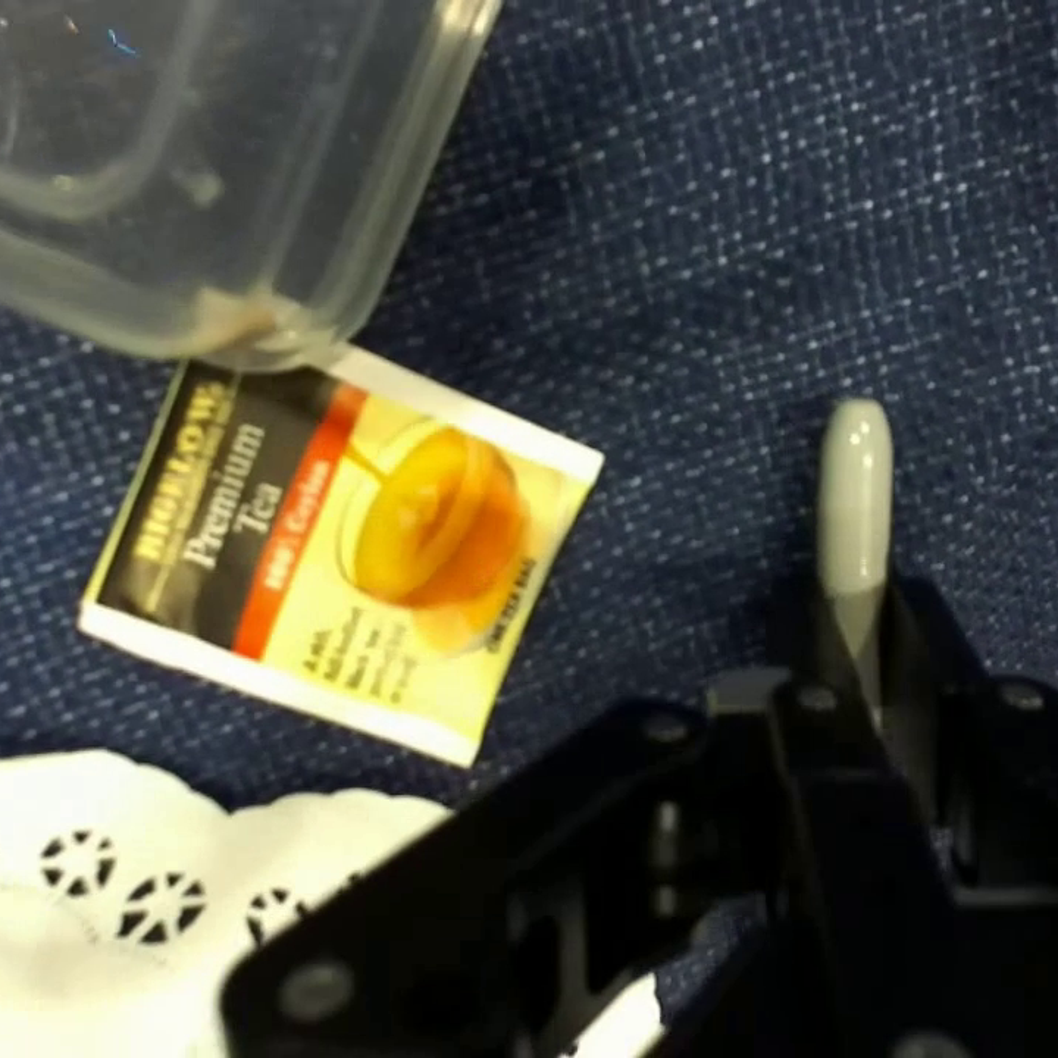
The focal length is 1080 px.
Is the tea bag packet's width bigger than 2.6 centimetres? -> yes
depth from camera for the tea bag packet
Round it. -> 16 centimetres
